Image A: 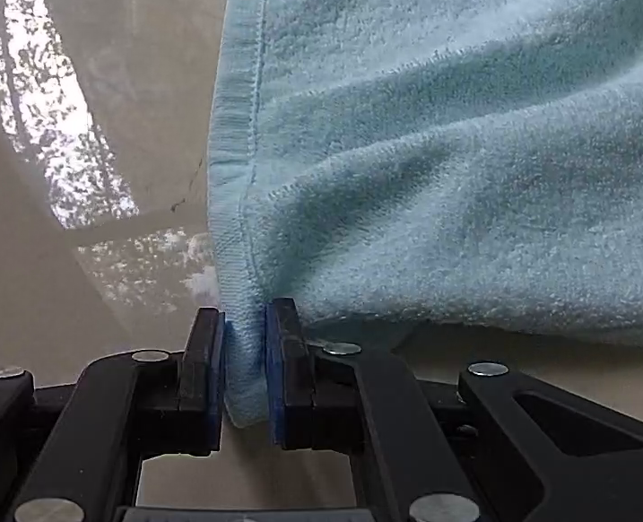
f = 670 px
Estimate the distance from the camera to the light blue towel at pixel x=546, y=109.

approx. 17.7 centimetres

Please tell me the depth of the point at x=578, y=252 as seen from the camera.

approx. 15.9 centimetres

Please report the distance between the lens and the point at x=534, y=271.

approx. 15.7 centimetres

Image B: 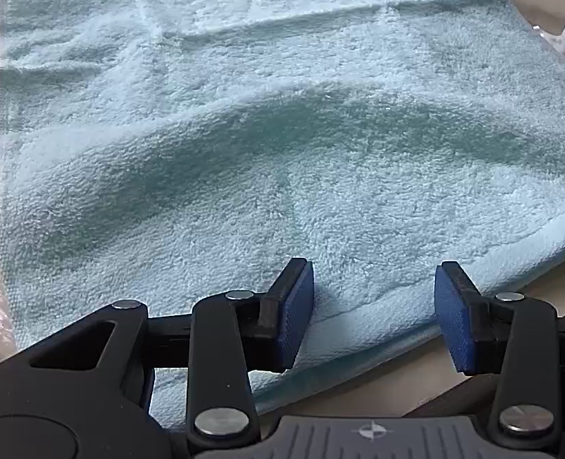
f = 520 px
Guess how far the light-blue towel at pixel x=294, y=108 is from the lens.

approx. 19.6 centimetres

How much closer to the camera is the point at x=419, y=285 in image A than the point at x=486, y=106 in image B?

5.6 centimetres

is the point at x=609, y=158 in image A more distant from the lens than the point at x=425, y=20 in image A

no

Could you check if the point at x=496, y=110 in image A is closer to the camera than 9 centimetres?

no

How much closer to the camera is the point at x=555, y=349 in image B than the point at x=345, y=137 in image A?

11.0 centimetres

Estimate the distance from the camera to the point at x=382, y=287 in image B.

approx. 16.6 centimetres

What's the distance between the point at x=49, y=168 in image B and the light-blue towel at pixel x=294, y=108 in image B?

approx. 9.7 centimetres

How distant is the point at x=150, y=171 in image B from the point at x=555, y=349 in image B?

approx. 14.2 centimetres

